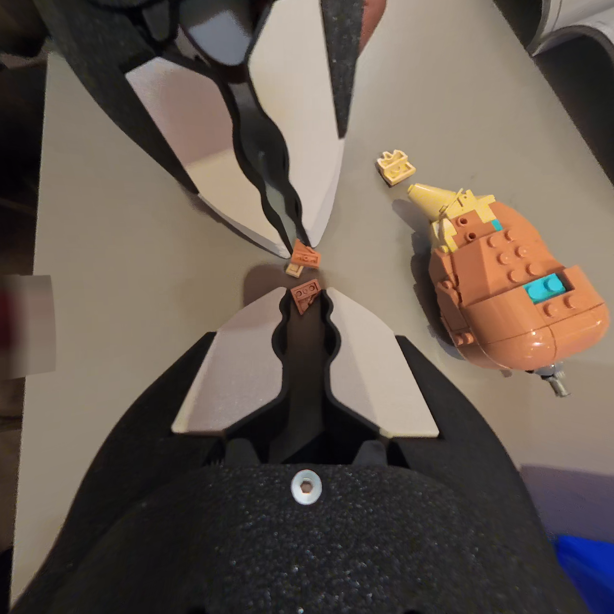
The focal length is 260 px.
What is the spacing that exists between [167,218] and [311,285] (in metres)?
0.10

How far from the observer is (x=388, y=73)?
0.17m

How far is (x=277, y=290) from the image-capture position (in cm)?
12.1

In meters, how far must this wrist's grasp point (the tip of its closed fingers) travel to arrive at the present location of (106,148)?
0.16

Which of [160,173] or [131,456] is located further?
[160,173]

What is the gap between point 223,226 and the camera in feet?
0.52

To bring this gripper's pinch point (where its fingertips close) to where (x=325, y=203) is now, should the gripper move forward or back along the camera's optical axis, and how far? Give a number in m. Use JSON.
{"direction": "back", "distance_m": 0.021}

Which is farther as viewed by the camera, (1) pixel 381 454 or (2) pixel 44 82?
(2) pixel 44 82

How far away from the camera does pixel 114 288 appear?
155 millimetres

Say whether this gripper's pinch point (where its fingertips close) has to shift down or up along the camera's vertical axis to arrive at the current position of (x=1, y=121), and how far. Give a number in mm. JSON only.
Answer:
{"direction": "up", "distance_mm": 113}

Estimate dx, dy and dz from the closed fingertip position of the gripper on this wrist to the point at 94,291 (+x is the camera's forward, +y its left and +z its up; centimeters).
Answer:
(1.1, 12.8, 0.1)

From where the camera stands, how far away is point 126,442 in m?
0.06

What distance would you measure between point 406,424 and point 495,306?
6.5 centimetres

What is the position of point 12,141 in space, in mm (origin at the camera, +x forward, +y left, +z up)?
(170, 195, 109)

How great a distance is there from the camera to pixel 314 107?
0.312ft

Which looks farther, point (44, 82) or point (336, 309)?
point (44, 82)

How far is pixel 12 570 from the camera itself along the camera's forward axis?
13.4 centimetres

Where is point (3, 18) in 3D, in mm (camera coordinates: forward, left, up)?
(155, 182, 173)

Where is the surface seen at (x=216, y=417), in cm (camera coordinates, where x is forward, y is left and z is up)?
(6.6, 2.3, -2.8)

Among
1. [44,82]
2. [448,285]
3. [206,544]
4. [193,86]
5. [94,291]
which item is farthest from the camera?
[44,82]

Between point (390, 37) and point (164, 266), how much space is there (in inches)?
8.25

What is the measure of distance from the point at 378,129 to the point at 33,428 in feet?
0.88

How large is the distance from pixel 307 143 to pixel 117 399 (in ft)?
0.54

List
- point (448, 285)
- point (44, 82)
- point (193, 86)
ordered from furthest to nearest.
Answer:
point (44, 82), point (448, 285), point (193, 86)

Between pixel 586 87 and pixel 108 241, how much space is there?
0.31 m

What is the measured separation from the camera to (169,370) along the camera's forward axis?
79mm

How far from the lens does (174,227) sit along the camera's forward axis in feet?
0.52
